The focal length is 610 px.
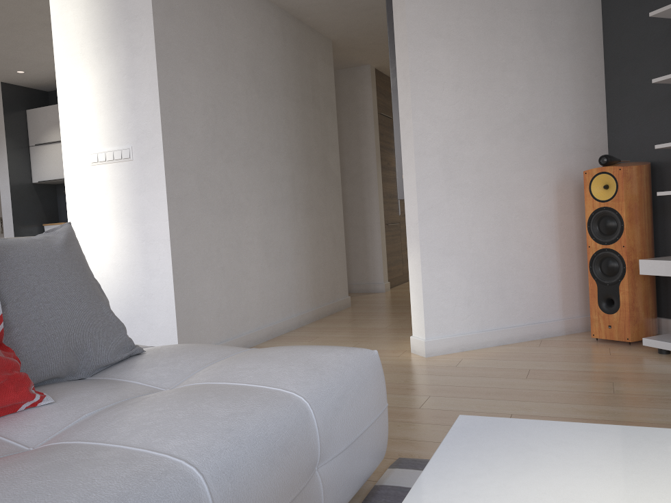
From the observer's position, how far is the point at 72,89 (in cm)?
359

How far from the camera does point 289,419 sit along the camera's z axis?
1.31m

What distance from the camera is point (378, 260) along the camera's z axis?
22.0 ft

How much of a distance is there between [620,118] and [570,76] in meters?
0.42

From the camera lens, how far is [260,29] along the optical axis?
4418 millimetres

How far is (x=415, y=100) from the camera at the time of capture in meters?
3.42

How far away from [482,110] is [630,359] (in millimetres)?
1601

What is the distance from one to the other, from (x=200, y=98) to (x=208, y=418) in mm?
2863

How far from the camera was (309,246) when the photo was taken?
5.02 meters

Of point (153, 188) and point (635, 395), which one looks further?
point (153, 188)

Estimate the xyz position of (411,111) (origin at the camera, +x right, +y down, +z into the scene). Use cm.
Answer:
(43, -79, 342)

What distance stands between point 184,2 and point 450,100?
1675 mm

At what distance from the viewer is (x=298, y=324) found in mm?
4754

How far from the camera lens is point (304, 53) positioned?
16.7ft

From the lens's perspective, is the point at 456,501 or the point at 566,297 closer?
the point at 456,501

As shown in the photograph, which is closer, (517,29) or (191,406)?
(191,406)

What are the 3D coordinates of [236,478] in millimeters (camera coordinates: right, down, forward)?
(-177, 406, 1087)

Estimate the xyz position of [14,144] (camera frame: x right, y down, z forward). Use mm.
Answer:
(-3414, -1142, 6441)

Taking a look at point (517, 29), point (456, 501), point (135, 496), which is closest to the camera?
point (456, 501)

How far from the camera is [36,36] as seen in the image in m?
5.01

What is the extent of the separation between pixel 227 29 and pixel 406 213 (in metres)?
1.75

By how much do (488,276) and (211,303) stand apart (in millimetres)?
1685

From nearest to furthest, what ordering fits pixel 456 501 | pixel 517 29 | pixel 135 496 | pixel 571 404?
1. pixel 456 501
2. pixel 135 496
3. pixel 571 404
4. pixel 517 29
